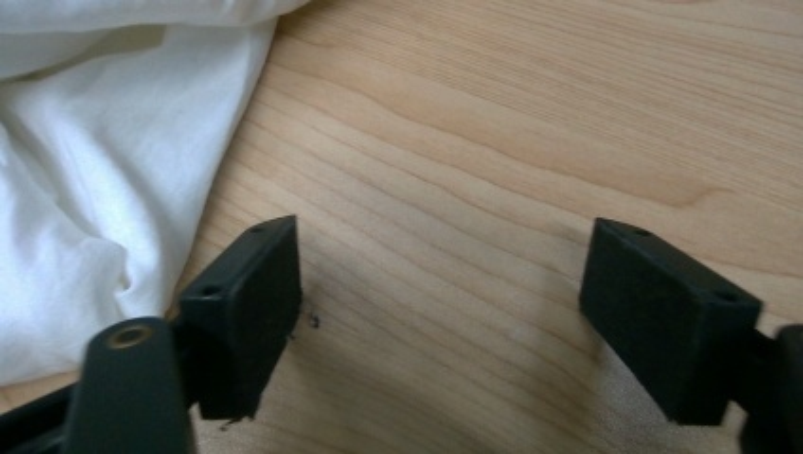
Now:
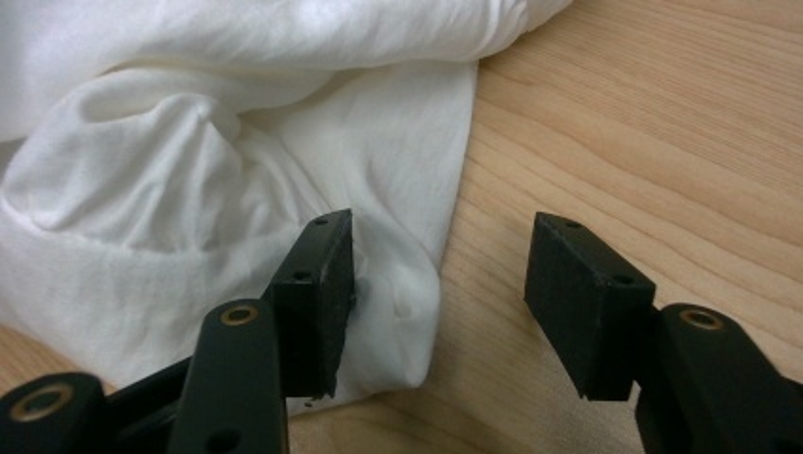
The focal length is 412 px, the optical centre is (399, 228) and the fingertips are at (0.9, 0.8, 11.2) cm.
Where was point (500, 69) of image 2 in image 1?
[301, 33]
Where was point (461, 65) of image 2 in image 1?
[242, 31]
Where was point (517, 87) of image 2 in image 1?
[317, 51]
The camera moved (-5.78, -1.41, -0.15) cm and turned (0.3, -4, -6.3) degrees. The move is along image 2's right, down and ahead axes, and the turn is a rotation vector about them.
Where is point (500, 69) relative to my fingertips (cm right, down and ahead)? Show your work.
In image 1: (301, 33)
Lens distortion: small
Corrected for the turn = (301, 33) rotated by (-0.3, 4, 6.3) degrees = (352, 30)
Parallax in x = 352 − 500 = -148 px
Pixels from centre = 352 − 399 = -47 px
Depth = (focal length × move right − pixels from centre × move ahead) ÷ parallax = (412 × (-5.78) − (-47) × (-0.15)) ÷ (-148) = (-2381.36 − 7.05) ÷ (-148) = -2388.41 ÷ (-148) = 16.1 cm
Right of the camera = (x − centre x) × depth ÷ focal length = (500 − 399) × 16.1 ÷ 412 = 3.9 cm
Down from the camera = (y − centre y) × depth ÷ focal length = (69 − 228) × 16.1 ÷ 412 = -6.2 cm
From the fingertips = (right, down, depth) − fingertips = (3.9, -6.2, 16.1) − (0.9, 0.8, 11.2) = (3.0, -7.0, 4.9) cm
Would the fingertips close on that exact spot? no
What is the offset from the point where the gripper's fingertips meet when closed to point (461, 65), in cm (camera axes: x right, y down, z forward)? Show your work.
In image 1: (242, 31)
Lens distortion: small
Corrected for the turn = (242, 31) rotated by (-0.3, 4, 6.3) degrees = (296, 24)
Parallax in x = 296 − 461 = -165 px
Pixels from centre = 296 − 399 = -103 px
Depth = (focal length × move right − pixels from centre × move ahead) ÷ parallax = (412 × (-5.78) − (-103) × (-0.15)) ÷ (-165) = (-2381.36 − 15.45) ÷ (-165) = -2396.81 ÷ (-165) = 14.5 cm
Right of the camera = (x − centre x) × depth ÷ focal length = (461 − 399) × 14.5 ÷ 412 = 2.2 cm
Down from the camera = (y − centre y) × depth ÷ focal length = (65 − 228) × 14.5 ÷ 412 = -5.7 cm
From the fingertips = (right, down, depth) − fingertips = (2.2, -5.7, 14.5) − (0.9, 0.8, 11.2) = (1.3, -6.5, 3.3) cm
Would the fingertips close on that exact spot? no
